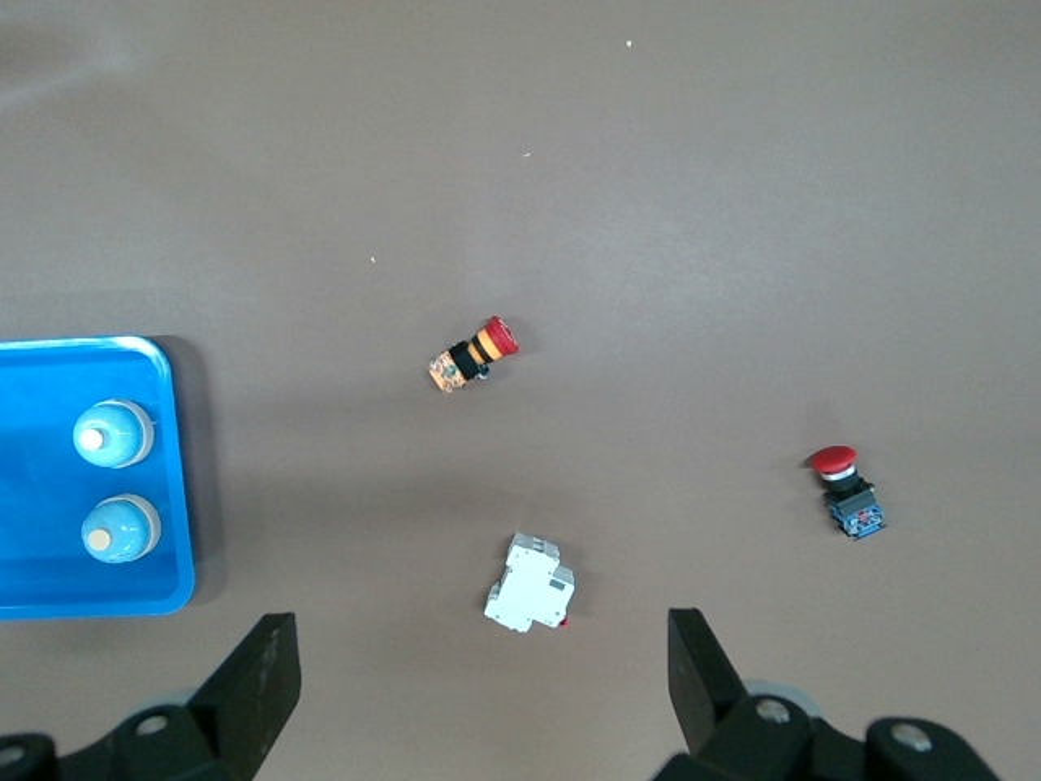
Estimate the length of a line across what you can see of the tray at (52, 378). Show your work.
Physical size ~ 26.0 cm
Opposite edges: (89, 339), (98, 615)
Apparent size = sqrt((98 - 89)**2 + (615 - 339)**2) = 276 px
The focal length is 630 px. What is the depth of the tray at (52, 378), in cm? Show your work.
Distance = focal length * physical size / apparent size = 630 * 26.0 / 276 = 59.3 cm
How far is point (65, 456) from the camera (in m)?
0.60
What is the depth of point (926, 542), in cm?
57.8
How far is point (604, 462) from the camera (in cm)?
58.4
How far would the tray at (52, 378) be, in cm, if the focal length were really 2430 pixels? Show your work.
Distance = focal length * physical size / apparent size = 2430 * 26.0 / 276 = 228.9 cm
